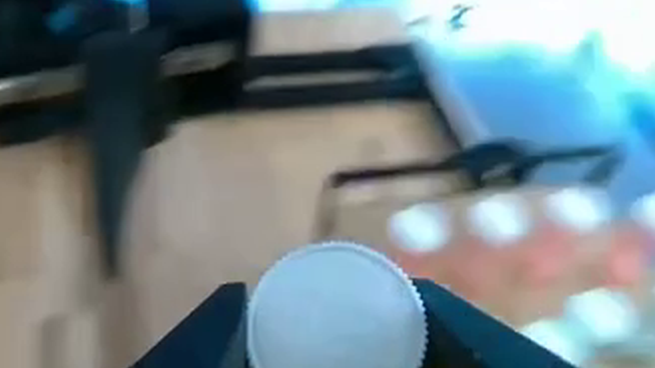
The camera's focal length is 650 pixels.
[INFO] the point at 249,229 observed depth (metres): 0.587
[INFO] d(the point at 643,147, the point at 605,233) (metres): 1.922
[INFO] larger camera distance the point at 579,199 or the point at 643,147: point at 643,147
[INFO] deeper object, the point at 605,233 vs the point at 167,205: point at 167,205
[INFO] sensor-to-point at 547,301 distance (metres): 0.404
